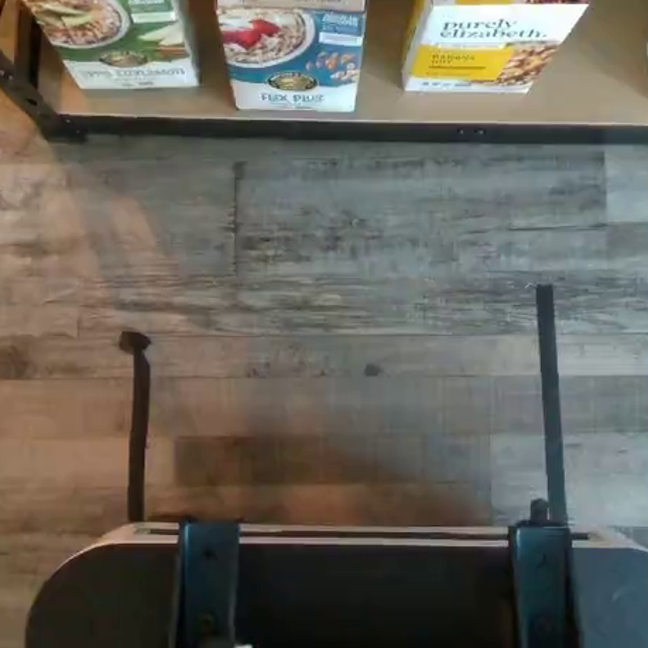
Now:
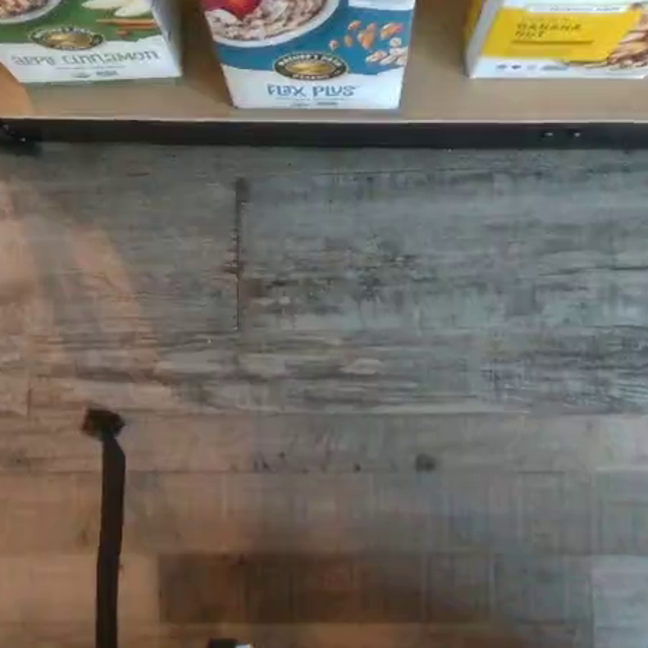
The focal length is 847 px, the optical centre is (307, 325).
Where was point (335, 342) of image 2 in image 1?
[307, 282]
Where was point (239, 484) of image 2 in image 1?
[236, 386]
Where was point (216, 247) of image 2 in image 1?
[219, 213]
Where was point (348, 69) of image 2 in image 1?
[318, 83]
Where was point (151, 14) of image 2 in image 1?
[183, 44]
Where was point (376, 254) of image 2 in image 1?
[337, 218]
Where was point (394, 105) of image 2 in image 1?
[350, 109]
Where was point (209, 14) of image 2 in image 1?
[226, 46]
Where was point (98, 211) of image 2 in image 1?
[130, 184]
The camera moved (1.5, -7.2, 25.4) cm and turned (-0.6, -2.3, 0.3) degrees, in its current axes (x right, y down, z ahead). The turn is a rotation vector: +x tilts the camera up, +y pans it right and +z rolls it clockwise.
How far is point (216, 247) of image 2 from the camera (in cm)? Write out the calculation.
Same point in image 1: (219, 213)
Lens distortion: small
Corrected for the turn = (219, 213) rotated by (0.6, 2.3, -0.3) degrees = (253, 205)
Disparity in y = 205 - 247 = -42 px
Pixels from centre = 205 - 325 = -120 px
Depth = (focal length × move down - pixels from centre × move ahead) / disparity = (847 × (-7.2) - (-120) × 25.4) / (-42) = (-6098.4 - (-3048)) / (-42) = -3050.4 / (-42) = 72.6 cm
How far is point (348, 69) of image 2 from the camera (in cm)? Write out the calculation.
Same point in image 1: (318, 83)
Lens distortion: small
Corrected for the turn = (318, 83) rotated by (0.6, 2.3, -0.3) degrees = (351, 73)
Disparity in y = 73 - 69 = 4 px, too small to triangulate
Depth ≈ 56.6 cm
